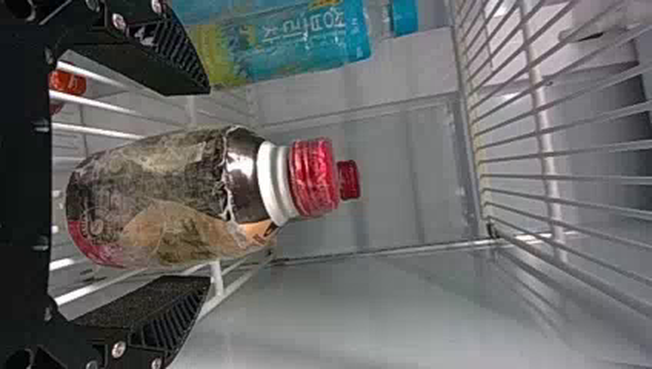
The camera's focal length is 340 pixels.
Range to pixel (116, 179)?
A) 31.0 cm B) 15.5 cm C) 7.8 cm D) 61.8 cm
B

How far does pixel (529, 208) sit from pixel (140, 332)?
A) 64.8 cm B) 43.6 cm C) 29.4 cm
B

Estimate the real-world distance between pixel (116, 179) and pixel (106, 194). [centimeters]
0.8 cm

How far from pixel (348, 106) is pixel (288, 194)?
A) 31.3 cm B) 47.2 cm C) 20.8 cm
A

